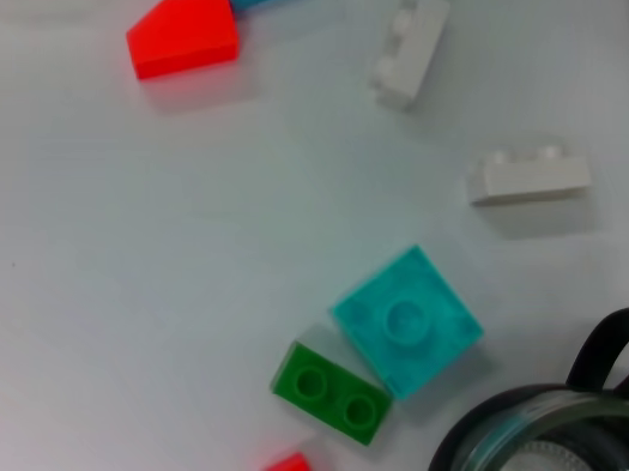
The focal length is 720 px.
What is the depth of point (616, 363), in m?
0.22
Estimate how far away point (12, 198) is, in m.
0.22
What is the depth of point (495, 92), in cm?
23.5
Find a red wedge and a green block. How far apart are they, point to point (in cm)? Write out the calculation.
Red wedge: pixel (182, 31), depth: about 21.9 cm
Green block: pixel (332, 392), depth: about 20.7 cm
Offset in the image plane: about 11.4 cm
Depth offset = 21.9 - 20.7 = 1.2 cm
Straight-line distance = sqrt(offset in the image plane^2 + depth offset^2) = sqrt(11.4^2 + 1.2^2) = 11.5 cm
